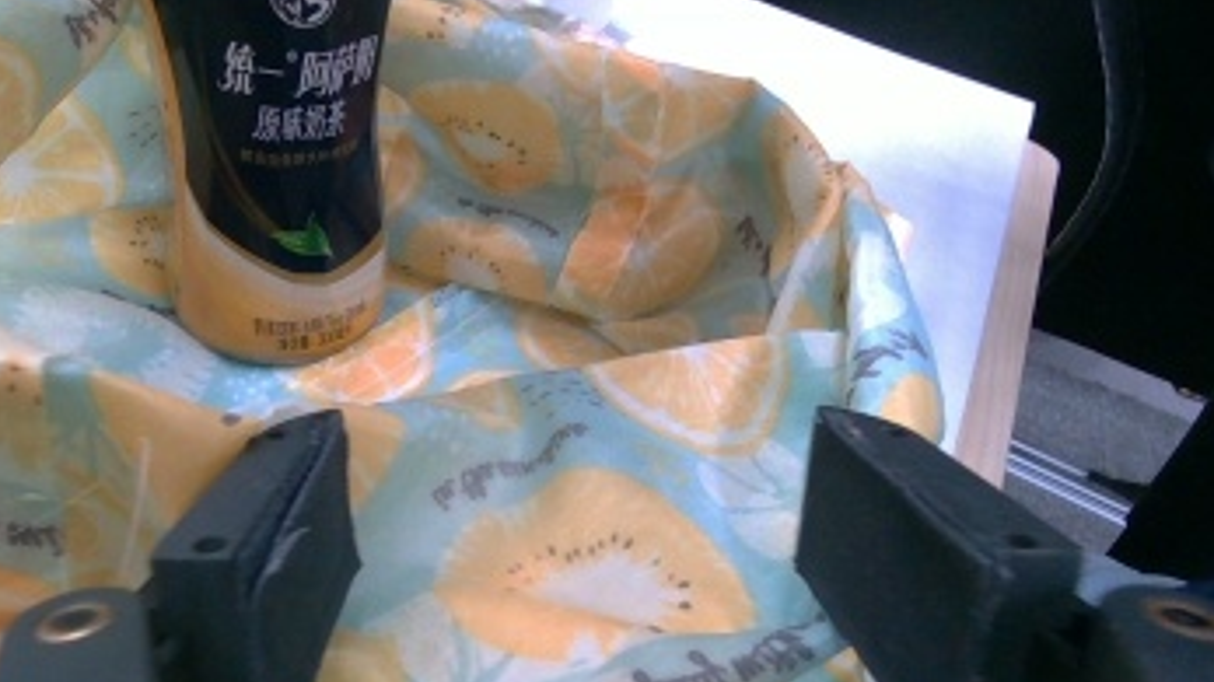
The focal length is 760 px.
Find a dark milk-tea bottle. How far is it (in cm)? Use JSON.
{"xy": [274, 166], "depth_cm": 16.9}
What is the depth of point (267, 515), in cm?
7.4
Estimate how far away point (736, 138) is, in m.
0.21
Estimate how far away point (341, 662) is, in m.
0.10
